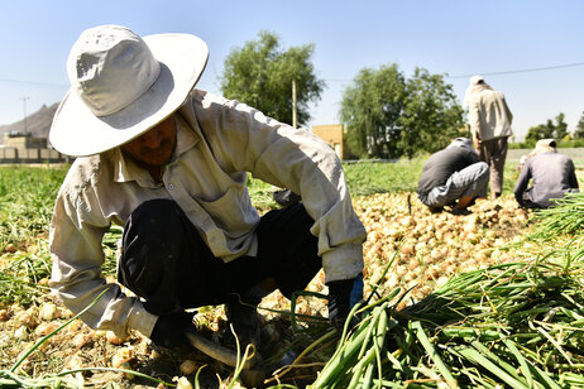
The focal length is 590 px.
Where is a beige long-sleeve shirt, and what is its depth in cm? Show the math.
Position in the image: (201, 201)
Edge pixels: (49, 246), (338, 161)
Size in pixels = sqrt((338 - 49)^2 + (246 - 161)^2) = 301 px
Physical size ≈ 69.4 cm
Depth = focal length * physical size / size in pixels = 590 * 69.4 / 301 = 136.0 cm
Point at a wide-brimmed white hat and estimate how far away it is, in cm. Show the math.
Position in the image: (123, 86)
Edge pixels: (49, 137), (196, 37)
Size in pixels = sqrt((196 - 49)^2 + (137 - 37)^2) = 178 px
Physical size ≈ 37.1 cm
Depth = focal length * physical size / size in pixels = 590 * 37.1 / 178 = 123.0 cm
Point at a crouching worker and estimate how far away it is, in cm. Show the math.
Position in the image: (186, 195)
Edge pixels: (67, 94), (343, 323)
Size in pixels = sqrt((343 - 67)^2 + (323 - 94)^2) = 359 px
Physical size ≈ 82.3 cm
Depth = focal length * physical size / size in pixels = 590 * 82.3 / 359 = 135.3 cm
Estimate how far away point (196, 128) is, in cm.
134.5
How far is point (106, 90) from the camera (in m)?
1.21
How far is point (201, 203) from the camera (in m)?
1.40
